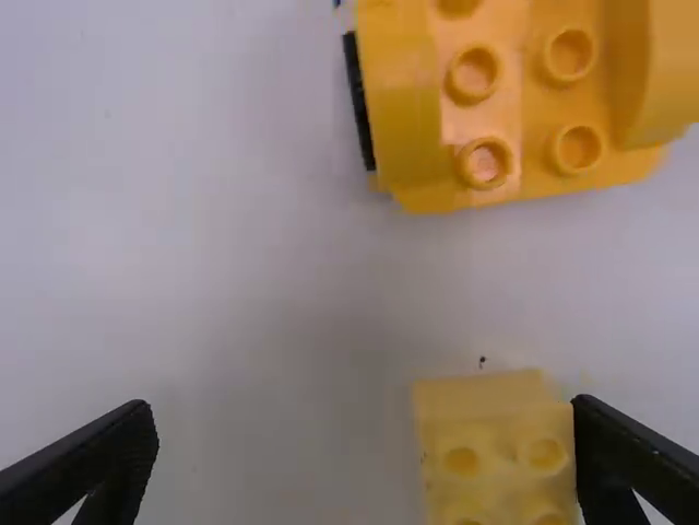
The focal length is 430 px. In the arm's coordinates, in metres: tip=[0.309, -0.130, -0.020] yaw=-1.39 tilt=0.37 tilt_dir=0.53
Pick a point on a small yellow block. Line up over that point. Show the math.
Small yellow block: at (497, 420)
Where the gripper would land: (367, 399)
Offset right in the image ~ 0.028 m
Offset up in the image ~ 0.005 m (as if seen from straight overhead; perspective puts the point's pixel below the landing spot)
Image right, in the arm's axes = (cos(yaw), sin(yaw)) = (cos(-1.39), sin(-1.39)) = (0.180, -0.984)
Image up, in the arm's axes = (-sin(yaw), cos(yaw)) = (0.984, 0.180)
Move = offset right * image right + offset up * image up = 0.028 * (0.180, -0.984) + 0.005 * (0.984, 0.180) = (0.010, -0.027) m
New position = tip + move = (0.309, -0.130) + (0.010, -0.027) = (0.319, -0.157) m
Distance to move = sqrt(0.010**2 + (-0.027)**2) = 0.029 m
Already lined up (within 0.02 m)? 0.029 >= 0.02, so no
